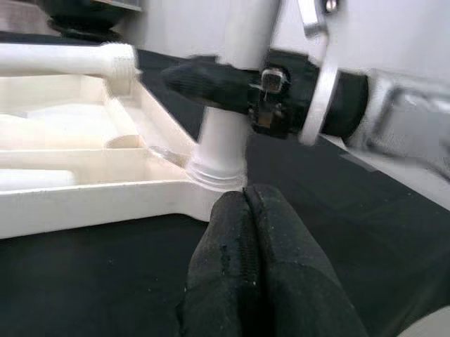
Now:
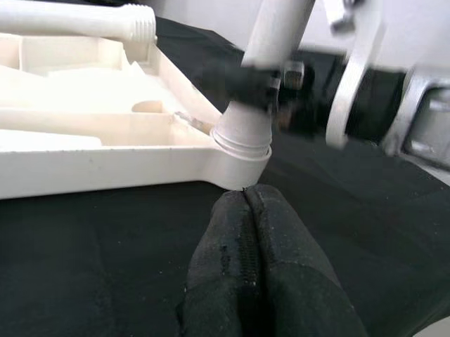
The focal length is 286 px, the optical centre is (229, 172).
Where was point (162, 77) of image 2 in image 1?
[144, 110]
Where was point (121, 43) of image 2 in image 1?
[103, 80]
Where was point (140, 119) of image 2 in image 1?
[115, 155]
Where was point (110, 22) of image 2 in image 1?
[91, 60]
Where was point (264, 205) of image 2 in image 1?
on the gripper
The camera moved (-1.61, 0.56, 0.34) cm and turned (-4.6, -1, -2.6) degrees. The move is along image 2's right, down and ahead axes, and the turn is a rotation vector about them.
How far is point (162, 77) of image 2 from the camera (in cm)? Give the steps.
Match in image 1: (144, 110)
Lens distortion: small
Corrected for the turn = (144, 110) rotated by (4.6, 1, 2.6) degrees = (151, 82)
Disparity in x = 151 - 162 = -11 px
Pixels from centre = 151 - 229 = -78 px
Depth = (focal length · move right - pixels from centre · move ahead) / disparity = (286 · (-1.61) - (-78) · 0.34) / (-11) = (-460.46 - (-26.52)) / (-11) = -433.94 / (-11) = 39.4 cm
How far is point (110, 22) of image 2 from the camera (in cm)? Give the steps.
Match in image 1: (91, 60)
Lens distortion: small
Corrected for the turn = (91, 60) rotated by (4.6, 1, 2.6) degrees = (98, 27)
Disparity in x = 98 - 110 = -12 px
Pixels from centre = 98 - 229 = -131 px
Depth = (focal length · move right - pixels from centre · move ahead) / disparity = (286 · (-1.61) - (-131) · 0.34) / (-12) = (-460.46 - (-44.54)) / (-12) = -415.92 / (-12) = 34.7 cm
